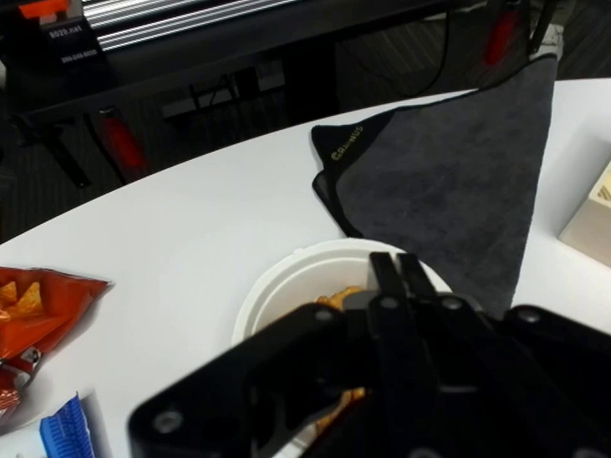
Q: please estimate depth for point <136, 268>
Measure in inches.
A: The depth is 16.1 in.
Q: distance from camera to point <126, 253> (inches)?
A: Point <126, 253> sits about 16.5 in away.
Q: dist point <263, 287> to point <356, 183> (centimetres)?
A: Around 15.8 cm, point to point.
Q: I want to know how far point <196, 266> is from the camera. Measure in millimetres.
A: 408 mm.
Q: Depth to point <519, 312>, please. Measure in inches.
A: 4.8 in or so.
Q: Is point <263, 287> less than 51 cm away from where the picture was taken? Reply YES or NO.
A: YES
